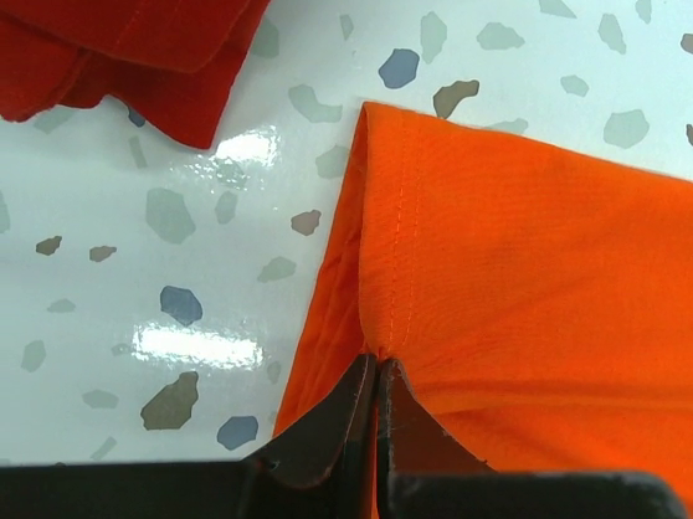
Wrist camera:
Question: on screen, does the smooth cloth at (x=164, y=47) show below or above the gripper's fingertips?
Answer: Above.

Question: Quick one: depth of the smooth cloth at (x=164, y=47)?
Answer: Around 10.9 cm.

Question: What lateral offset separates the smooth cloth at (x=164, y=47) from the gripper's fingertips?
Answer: Left: 4.7 cm.

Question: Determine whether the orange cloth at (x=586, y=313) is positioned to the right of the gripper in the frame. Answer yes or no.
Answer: Yes.

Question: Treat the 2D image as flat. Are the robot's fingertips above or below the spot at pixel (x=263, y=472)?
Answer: Above.

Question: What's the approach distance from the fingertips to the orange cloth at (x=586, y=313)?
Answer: Around 2.9 cm.

